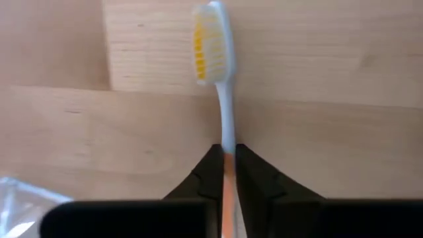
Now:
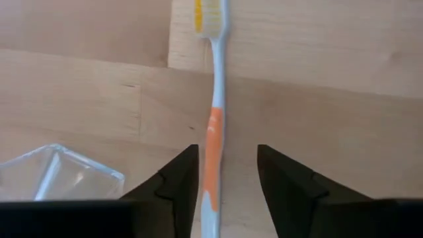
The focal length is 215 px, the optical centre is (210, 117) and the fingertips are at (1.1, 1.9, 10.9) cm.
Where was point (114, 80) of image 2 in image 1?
[55, 107]
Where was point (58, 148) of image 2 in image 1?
[12, 183]
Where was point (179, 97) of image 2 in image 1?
[130, 121]
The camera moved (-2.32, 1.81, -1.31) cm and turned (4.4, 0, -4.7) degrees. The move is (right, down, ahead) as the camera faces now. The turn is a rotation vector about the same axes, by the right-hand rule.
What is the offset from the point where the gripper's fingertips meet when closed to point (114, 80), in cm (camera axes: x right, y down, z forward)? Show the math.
Same point in image 1: (55, 107)
Lens distortion: small
Corrected for the turn = (55, 107) rotated by (-4.4, 0, 4.7) degrees = (56, 111)
Shift in x = 56 - 114 = -58 px
Pixels from centre = 56 - 210 = -154 px
Depth = (focal length * move right - pixels from centre * move ahead) / shift = (215 * (-2.32) - (-154) * (-1.31)) / (-58) = (-498.8 - 201.74) / (-58) = -700.54 / (-58) = 12.1 cm
Right of the camera = (x - centre x) * depth / focal length = (114 - 210) * 12.1 / 215 = -5.4 cm
Down from the camera = (y - centre y) * depth / focal length = (80 - 117) * 12.1 / 215 = -2.1 cm
From the fingertips = (right, down, depth) - fingertips = (-5.4, -2.1, 12.1) - (1.1, 1.9, 10.9) = (-6.5, -4.0, 1.2) cm
Between the fingers? no
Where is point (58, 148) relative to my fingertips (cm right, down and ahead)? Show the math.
Same point in image 1: (12, 183)
Lens distortion: small
Corrected for the turn = (12, 183) rotated by (-4.4, 0, 4.7) degrees = (2, 184)
Shift in x = 2 - 58 = -56 px
Pixels from centre = 2 - 210 = -208 px
Depth = (focal length * move right - pixels from centre * move ahead) / shift = (215 * (-2.32) - (-208) * (-1.31)) / (-56) = (-498.8 - 272.48) / (-56) = -771.28 / (-56) = 13.8 cm
Right of the camera = (x - centre x) * depth / focal length = (58 - 210) * 13.8 / 215 = -9.8 cm
Down from the camera = (y - centre y) * depth / focal length = (148 - 117) * 13.8 / 215 = 2.0 cm
From the fingertips = (right, down, depth) - fingertips = (-9.8, 2.0, 13.8) - (1.1, 1.9, 10.9) = (-10.9, 0.1, 2.9) cm
Between the fingers? no
